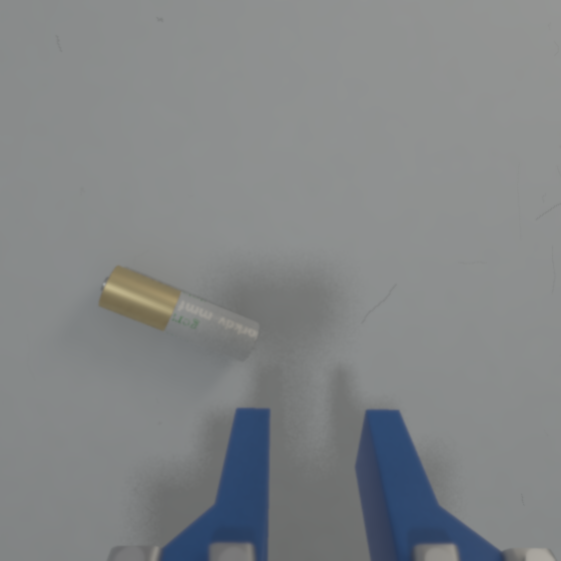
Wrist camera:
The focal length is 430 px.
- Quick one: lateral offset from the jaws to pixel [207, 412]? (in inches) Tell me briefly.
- About 1.3 inches left.
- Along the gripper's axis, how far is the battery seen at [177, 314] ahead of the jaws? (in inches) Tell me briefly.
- That'd be 1.8 inches.
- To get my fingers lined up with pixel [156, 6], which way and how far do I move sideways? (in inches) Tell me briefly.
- 1.9 inches left, roughly.
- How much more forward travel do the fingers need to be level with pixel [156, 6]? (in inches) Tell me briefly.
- About 4.4 inches, forward only.
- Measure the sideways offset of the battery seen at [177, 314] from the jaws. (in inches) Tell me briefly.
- For the battery seen at [177, 314]: 1.6 inches left.
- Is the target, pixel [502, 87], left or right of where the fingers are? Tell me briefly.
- Right, I think.
